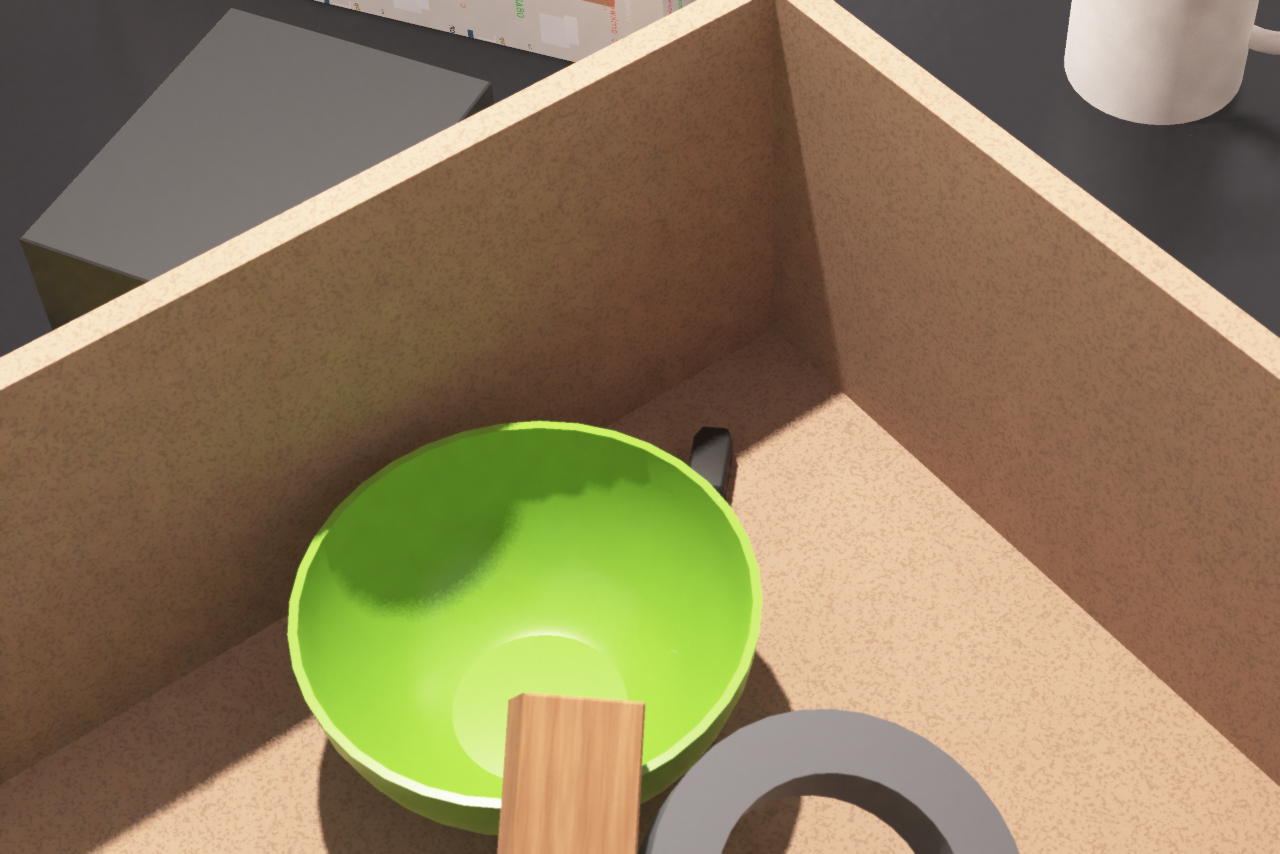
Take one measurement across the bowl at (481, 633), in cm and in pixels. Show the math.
True size: about 15.0 cm
Edge pixels: (295, 674), (758, 573)
Size in the image = sqrt((758 - 295)^2 + (674 - 573)^2) = 474 px
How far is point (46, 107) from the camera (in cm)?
97.7
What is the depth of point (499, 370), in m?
0.774
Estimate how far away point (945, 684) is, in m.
0.754
